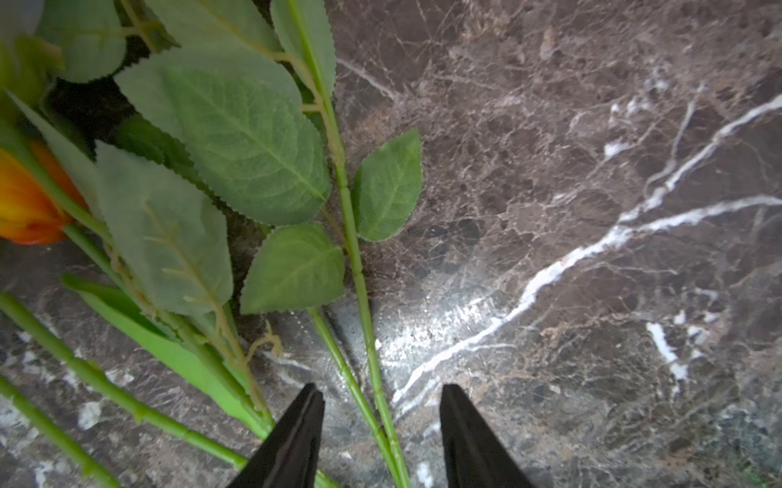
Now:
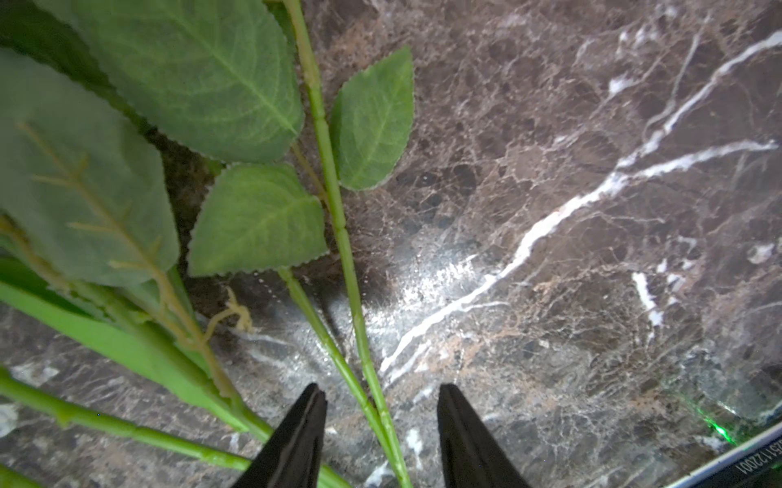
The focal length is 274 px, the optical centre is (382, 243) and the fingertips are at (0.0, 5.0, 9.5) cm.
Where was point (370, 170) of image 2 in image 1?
[383, 225]
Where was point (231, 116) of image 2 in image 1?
[276, 192]
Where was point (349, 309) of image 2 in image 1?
[364, 342]
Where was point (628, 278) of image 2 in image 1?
[642, 328]
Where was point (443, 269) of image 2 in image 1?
[451, 311]
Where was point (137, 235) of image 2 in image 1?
[205, 277]
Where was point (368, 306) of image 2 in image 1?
[382, 340]
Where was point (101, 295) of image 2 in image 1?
[176, 321]
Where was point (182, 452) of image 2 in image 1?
[220, 457]
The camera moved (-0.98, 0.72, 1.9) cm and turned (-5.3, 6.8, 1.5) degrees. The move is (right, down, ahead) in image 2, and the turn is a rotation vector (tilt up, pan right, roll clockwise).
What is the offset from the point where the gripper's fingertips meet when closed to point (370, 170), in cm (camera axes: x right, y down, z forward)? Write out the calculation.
Same point in image 1: (383, 225)
Lens distortion: small, but non-square pixels can throw off triangulation
Depth ≈ 10.6 cm
Right of the camera = (x − centre x) × depth / focal length = (370 − 382) × 10.6 / 274 = -0.5 cm
Down from the camera = (y − centre y) × depth / focal length = (170 − 243) × 10.6 / 274 = -2.8 cm
From the fingertips = (right, down, depth) − fingertips = (-0.5, -2.8, 10.6) − (0.0, 5.0, 9.5) = (-0.5, -7.8, 1.1) cm
Would the fingertips close on that exact spot? no
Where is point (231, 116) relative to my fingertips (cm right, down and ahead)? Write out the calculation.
Same point in image 1: (276, 192)
Lens distortion: small
Corrected for the turn = (276, 192) rotated by (5.3, -6.8, -1.5) degrees = (232, 165)
Disparity in y = 165 − 116 = 49 px
Pixels from centre = 165 − 243 = -78 px
Depth = (focal length × move down − pixels from centre × move ahead) / disparity = (274 × 0.72 − (-78) × 1.9) / 49 = (197.28 − (-148.2)) / 49 = 345.48 / 49 = 7.1 cm
Right of the camera ≈ -3.9 cm
Down from the camera ≈ -3.1 cm
From the fingertips = (right, down, depth) − fingertips = (-3.9, -3.1, 7.1) − (0.0, 5.0, 9.5) = (-3.9, -8.1, -2.4) cm
Would the fingertips close on that exact spot? no
